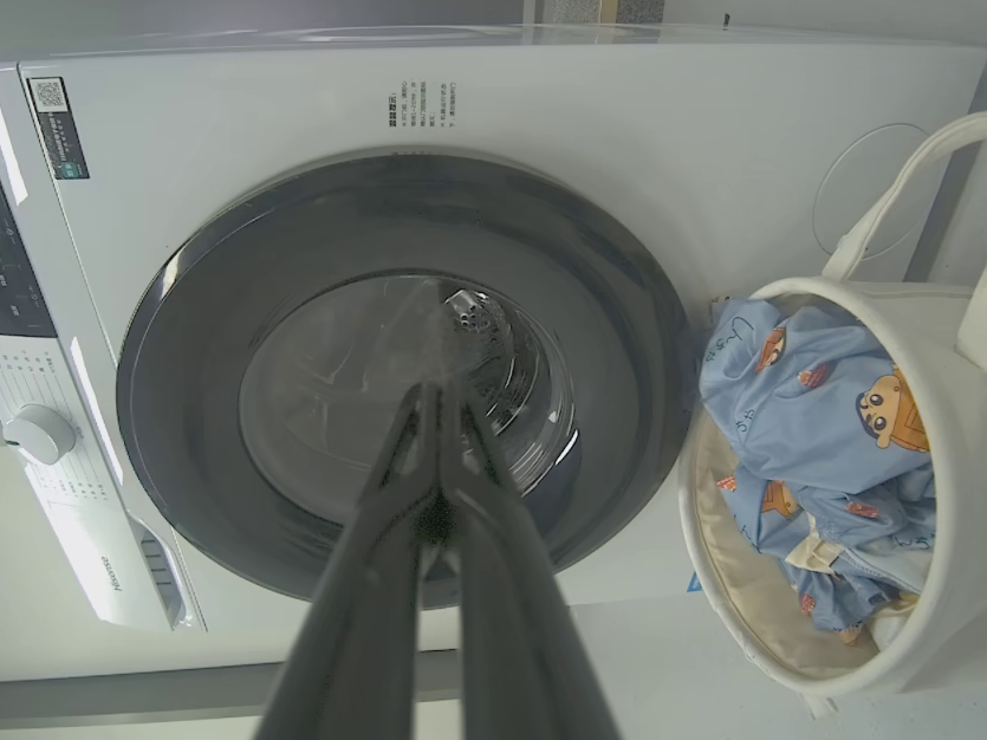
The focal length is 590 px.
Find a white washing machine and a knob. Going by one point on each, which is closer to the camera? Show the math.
White washing machine: pixel (260, 227), depth ≈ 37.5 cm
Knob: pixel (39, 434), depth ≈ 48.2 cm
Comparison: 37.5 < 48.2
Closer to the camera: white washing machine
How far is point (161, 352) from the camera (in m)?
0.420
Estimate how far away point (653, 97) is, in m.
0.406
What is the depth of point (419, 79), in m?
0.386
